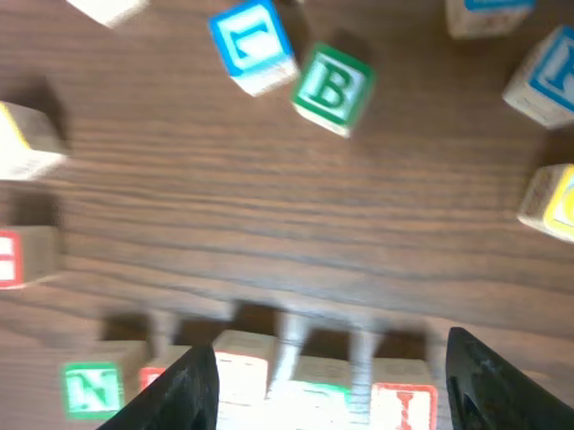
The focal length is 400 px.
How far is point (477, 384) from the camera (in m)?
0.076
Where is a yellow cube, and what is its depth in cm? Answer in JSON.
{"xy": [3, 136], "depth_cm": 19.8}
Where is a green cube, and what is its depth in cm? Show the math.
Position in the image: (333, 88)
Opposite edges: (317, 122), (350, 56)
Size in pixels = sqrt((350 - 317)^2 + (122 - 56)^2) = 74 px
Real size ≈ 3.3 cm
Depth = focal length * real size / size in pixels = 400 * 3.3 / 74 = 17.8 cm
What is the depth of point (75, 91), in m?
0.225
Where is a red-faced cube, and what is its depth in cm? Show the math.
Position in the image: (8, 260)
Opposite edges: (8, 228), (8, 288)
Size in pixels = 288 - 228 = 60 px
Real size ≈ 3.1 cm
Depth = focal length * real size / size in pixels = 400 * 3.1 / 60 = 20.7 cm
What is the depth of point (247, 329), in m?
0.227
